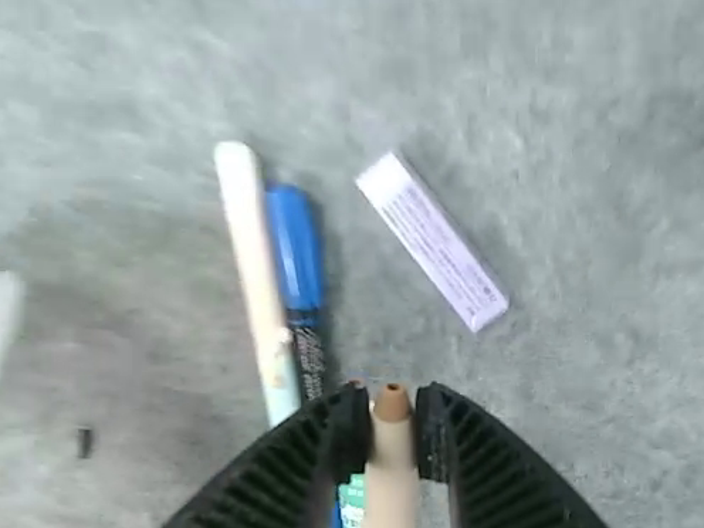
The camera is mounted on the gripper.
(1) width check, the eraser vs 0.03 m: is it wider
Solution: no
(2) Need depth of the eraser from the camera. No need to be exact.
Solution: 0.20 m
